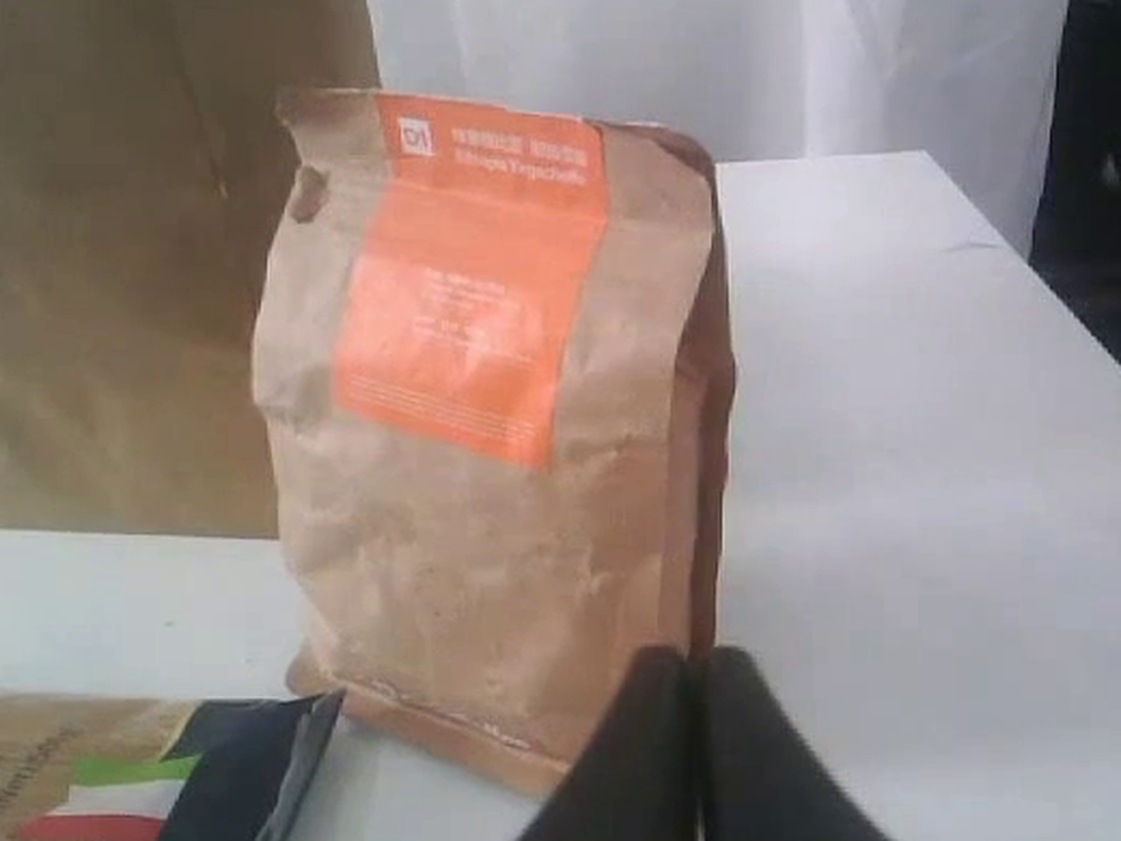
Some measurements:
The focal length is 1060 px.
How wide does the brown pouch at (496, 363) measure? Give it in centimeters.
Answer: 13.5 centimetres.
